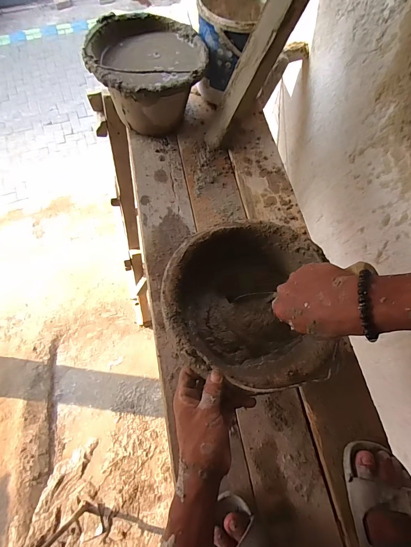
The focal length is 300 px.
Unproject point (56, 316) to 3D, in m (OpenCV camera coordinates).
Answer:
(-1.282, 0.370, 2.569)

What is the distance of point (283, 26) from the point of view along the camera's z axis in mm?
495

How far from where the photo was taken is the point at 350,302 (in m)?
0.278

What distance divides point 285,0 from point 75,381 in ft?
8.750

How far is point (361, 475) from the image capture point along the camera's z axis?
1.486 feet

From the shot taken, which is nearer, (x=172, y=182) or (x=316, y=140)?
(x=172, y=182)

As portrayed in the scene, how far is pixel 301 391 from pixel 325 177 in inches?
31.31

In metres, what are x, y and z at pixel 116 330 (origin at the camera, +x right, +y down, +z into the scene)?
(-0.772, 0.492, 2.587)

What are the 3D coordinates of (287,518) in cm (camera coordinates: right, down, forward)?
(12.5, 37.2, 45.2)

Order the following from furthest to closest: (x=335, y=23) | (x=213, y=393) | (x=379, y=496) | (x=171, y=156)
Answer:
(x=335, y=23) > (x=171, y=156) > (x=379, y=496) > (x=213, y=393)

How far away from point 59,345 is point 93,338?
0.889 feet

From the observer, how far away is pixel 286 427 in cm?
50.4

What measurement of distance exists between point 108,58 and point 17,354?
245.0cm

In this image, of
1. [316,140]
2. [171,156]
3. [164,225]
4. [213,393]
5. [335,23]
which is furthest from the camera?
[316,140]

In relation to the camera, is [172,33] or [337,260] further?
[337,260]

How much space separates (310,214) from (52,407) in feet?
7.826

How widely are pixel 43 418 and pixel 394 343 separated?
2.441 meters

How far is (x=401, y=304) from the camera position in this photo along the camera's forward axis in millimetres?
252

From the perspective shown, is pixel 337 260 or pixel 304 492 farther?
pixel 337 260

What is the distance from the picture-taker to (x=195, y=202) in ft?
2.208

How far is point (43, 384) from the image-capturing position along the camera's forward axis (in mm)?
2329

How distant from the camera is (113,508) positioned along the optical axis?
2106 mm

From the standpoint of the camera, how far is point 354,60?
80.1cm
